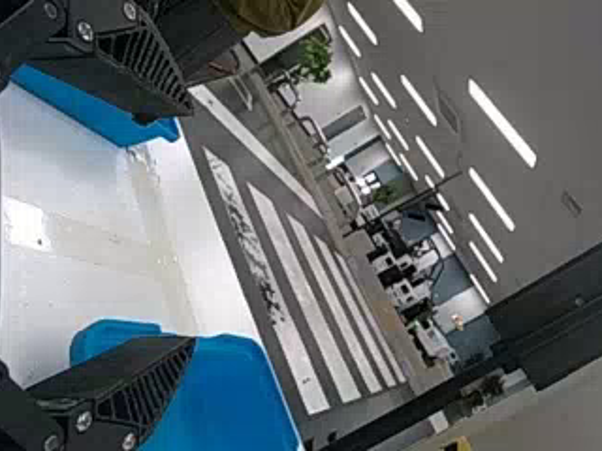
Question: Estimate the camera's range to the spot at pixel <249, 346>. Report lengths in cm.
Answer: 45.2 cm

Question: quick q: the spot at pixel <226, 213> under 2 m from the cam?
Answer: no

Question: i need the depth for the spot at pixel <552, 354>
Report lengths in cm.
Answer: 141.5 cm

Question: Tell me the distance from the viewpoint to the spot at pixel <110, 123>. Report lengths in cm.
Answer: 54.1 cm

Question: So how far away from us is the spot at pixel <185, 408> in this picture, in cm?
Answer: 41.7 cm

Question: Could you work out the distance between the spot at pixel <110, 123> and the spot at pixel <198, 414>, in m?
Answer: 0.369 m

